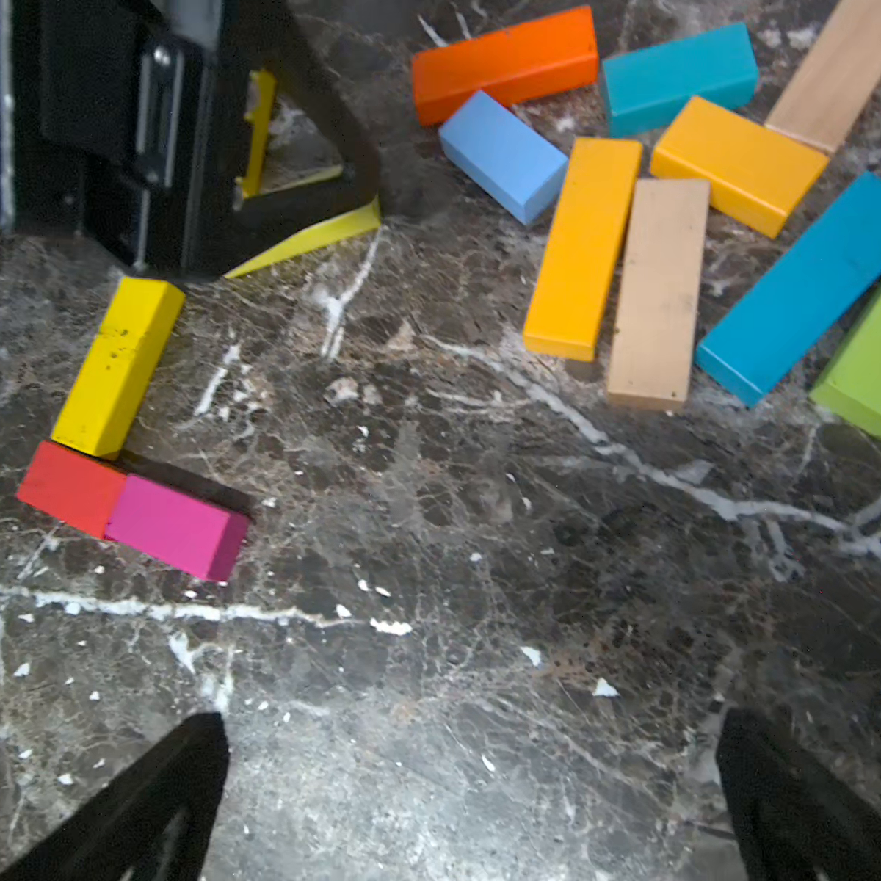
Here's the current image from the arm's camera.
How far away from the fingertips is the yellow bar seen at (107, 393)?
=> around 10 inches
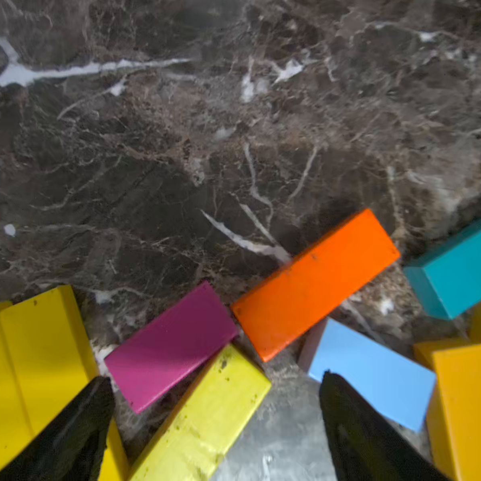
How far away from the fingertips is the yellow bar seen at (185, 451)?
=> around 2 inches
